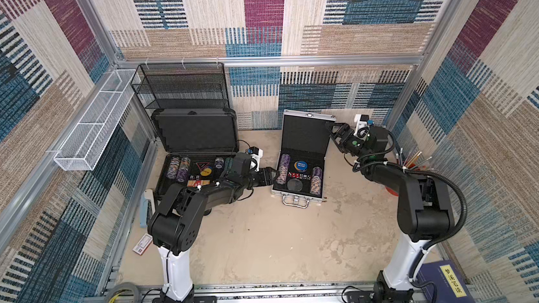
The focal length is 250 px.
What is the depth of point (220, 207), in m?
0.97
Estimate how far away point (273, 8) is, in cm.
82.1
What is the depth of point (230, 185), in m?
0.74
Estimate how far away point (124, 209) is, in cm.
101.1
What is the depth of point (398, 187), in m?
0.61
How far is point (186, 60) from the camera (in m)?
0.94
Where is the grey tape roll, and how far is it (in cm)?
(133, 287), 77.1 cm
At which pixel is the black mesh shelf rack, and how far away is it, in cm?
(168, 85), 105.5 cm
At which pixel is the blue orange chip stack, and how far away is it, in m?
(171, 173), 1.022 m
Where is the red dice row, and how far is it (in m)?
(291, 174), 1.041 m
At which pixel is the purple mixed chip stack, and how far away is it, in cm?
(182, 174), 102.1 cm
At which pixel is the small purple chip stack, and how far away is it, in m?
(219, 163), 1.058 m
